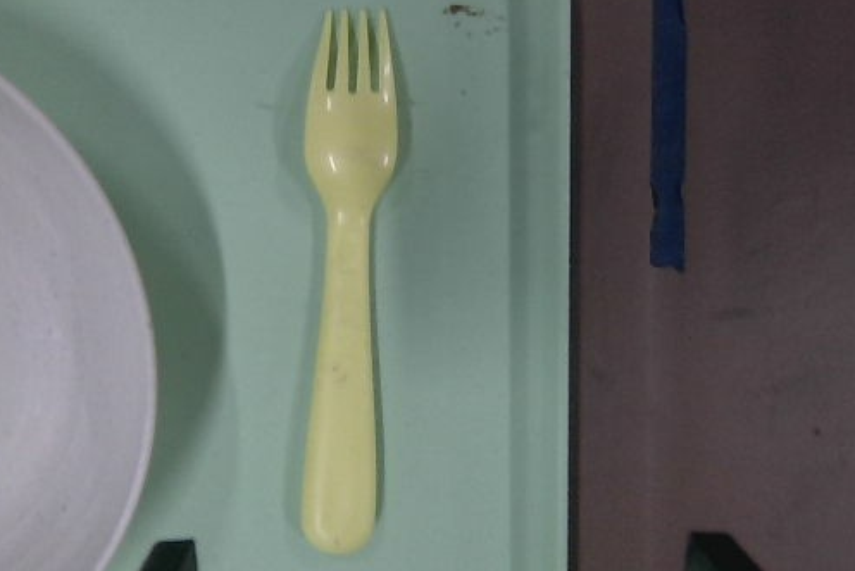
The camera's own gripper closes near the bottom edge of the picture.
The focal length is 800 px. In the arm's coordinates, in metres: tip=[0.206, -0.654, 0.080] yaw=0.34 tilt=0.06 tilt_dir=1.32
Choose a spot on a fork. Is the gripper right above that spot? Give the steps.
Fork: pixel (350, 318)
Spot straight below the gripper: (410, 447)
Offset right in the picture ≈ -0.018 m
Offset up in the picture ≈ 0.040 m
Picture right, in the arm's axes = (cos(yaw), sin(yaw)) = (cos(0.34), sin(0.34)) = (0.943, 0.333)
Picture up, in the arm's axes = (-sin(yaw), cos(yaw)) = (-0.333, 0.943)
Move = offset right × picture right + offset up × picture up = -0.018 × (0.943, 0.333) + 0.040 × (-0.333, 0.943) = (-0.030, 0.032) m
New position = tip + move = (0.206, -0.654) + (-0.030, 0.032) = (0.176, -0.622) m
Length of the move = √((-0.030)² + 0.032²) = 0.044 m
Lined up (within 0.02 m)? 0.044 ≥ 0.02, so no
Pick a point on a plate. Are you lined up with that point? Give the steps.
Plate: pixel (30, 337)
Spot straight below the gripper: (410, 447)
Offset right in the picture ≈ -0.110 m
Offset up in the picture ≈ 0.038 m
Picture right, in the arm's axes = (cos(yaw), sin(yaw)) = (cos(0.34), sin(0.34)) = (0.943, 0.333)
Picture up, in the arm's axes = (-sin(yaw), cos(yaw)) = (-0.333, 0.943)
Move = offset right × picture right + offset up × picture up = -0.110 × (0.943, 0.333) + 0.038 × (-0.333, 0.943) = (-0.116, -0.001) m
New position = tip + move = (0.206, -0.654) + (-0.116, -0.001) = (0.090, -0.655) m
Length of the move = √((-0.116)² + (-0.001)²) = 0.116 m
Lined up (within 0.02 m)? 0.116 ≥ 0.02, so no
